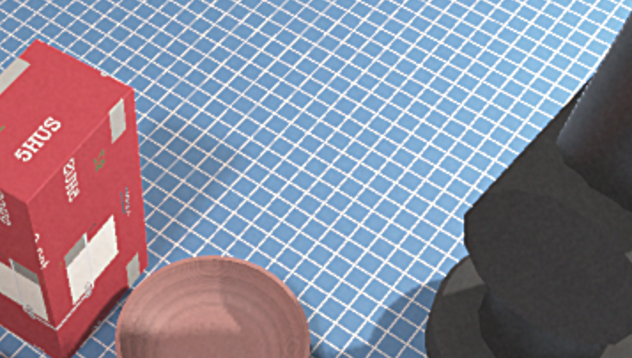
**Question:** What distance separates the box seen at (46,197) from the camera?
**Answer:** 22 in

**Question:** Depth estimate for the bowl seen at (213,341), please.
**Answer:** 28 in

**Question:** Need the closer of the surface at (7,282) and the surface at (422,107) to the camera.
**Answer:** The surface at (7,282)

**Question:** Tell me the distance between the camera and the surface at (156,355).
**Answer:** 27 in

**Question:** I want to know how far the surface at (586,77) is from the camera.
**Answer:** 34 in

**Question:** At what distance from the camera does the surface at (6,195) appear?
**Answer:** 22 in

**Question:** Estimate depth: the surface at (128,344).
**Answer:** 27 in

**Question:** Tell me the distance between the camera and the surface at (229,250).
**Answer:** 30 in

